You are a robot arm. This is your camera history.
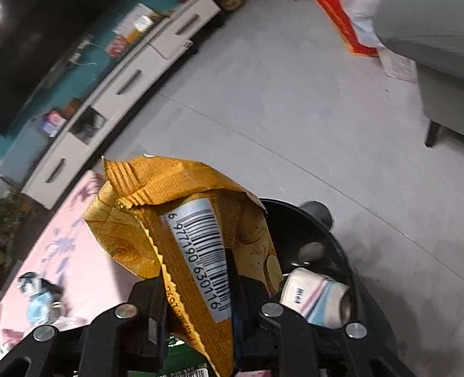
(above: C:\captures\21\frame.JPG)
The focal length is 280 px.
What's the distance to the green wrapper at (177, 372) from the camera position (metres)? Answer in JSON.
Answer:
{"estimate_m": 0.135}
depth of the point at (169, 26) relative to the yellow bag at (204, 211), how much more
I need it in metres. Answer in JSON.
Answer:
{"estimate_m": 1.584}
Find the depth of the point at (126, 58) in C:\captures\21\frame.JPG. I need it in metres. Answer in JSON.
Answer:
{"estimate_m": 1.650}
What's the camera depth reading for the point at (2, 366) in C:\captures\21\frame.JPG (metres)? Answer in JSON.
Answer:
{"estimate_m": 0.042}
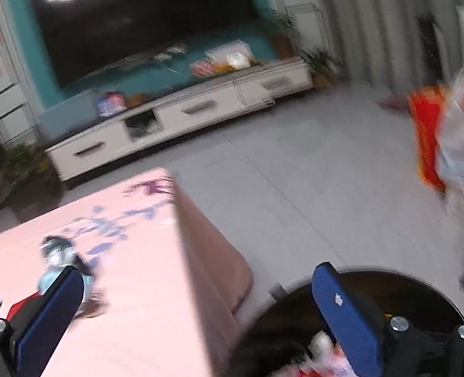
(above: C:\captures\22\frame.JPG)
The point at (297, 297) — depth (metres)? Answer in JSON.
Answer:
{"estimate_m": 0.247}
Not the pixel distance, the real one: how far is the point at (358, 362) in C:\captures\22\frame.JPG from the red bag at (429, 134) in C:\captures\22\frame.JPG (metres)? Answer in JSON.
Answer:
{"estimate_m": 1.038}
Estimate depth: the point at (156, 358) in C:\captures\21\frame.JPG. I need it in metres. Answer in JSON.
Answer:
{"estimate_m": 0.065}
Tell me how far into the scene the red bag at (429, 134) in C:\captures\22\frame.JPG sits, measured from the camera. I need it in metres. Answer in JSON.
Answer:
{"estimate_m": 0.808}
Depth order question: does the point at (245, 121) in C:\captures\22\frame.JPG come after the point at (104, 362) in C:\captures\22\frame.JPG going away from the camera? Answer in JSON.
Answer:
{"estimate": true}
